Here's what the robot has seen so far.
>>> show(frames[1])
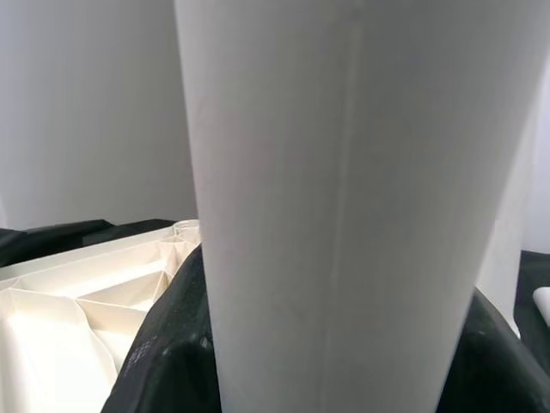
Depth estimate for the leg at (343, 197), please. Roughly 0.049 meters.
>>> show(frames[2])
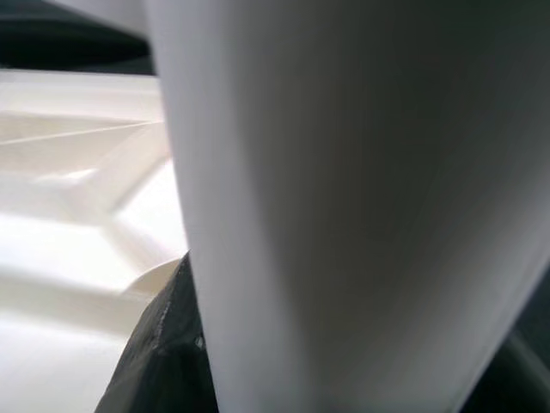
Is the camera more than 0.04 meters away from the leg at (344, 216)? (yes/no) Yes.
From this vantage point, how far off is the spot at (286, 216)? Roughly 0.053 meters.
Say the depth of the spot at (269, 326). Roughly 0.060 meters.
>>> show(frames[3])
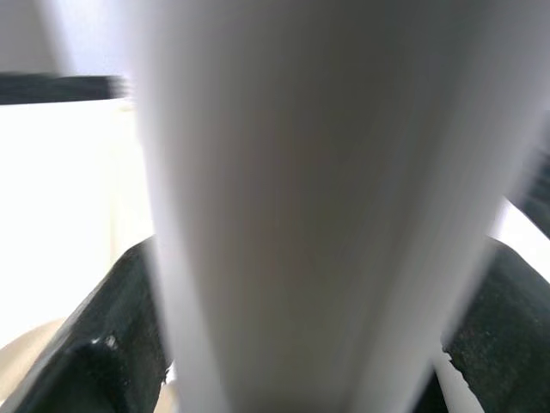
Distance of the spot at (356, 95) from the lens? Roughly 0.046 meters.
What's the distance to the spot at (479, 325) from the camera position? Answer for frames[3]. Roughly 0.066 meters.
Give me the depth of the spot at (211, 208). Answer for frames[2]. Roughly 0.060 meters.
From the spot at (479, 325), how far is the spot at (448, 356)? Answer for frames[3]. Roughly 0.013 meters.
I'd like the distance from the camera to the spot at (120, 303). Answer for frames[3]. Roughly 0.061 meters.
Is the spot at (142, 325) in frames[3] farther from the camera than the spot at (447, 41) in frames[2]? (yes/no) Yes.
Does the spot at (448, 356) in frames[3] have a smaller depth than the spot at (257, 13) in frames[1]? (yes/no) No.
